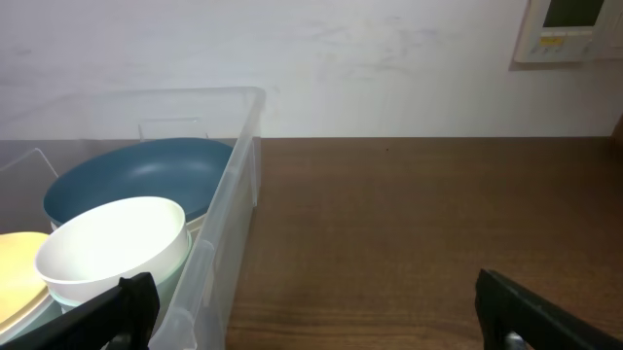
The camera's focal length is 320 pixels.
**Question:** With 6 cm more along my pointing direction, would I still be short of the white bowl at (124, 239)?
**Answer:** yes

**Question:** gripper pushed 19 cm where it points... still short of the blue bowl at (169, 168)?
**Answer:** yes

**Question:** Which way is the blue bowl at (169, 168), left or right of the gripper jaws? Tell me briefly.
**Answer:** Easy: left.

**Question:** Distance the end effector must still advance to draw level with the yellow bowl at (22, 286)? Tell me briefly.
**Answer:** Estimated 9.9 cm.

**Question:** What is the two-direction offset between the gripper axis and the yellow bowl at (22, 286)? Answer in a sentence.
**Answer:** It's 20.7 cm left and 9.7 cm down.

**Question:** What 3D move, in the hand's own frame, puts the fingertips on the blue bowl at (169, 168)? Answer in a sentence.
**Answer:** In the gripper's frame, the offset from the fingertips to the blue bowl at (169, 168) is 19.2 cm left, 10.1 cm down and 32.1 cm forward.

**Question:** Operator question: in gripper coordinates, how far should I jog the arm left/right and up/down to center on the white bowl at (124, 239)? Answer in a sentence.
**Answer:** It's 12.2 cm left and 5.4 cm down in the gripper's frame.

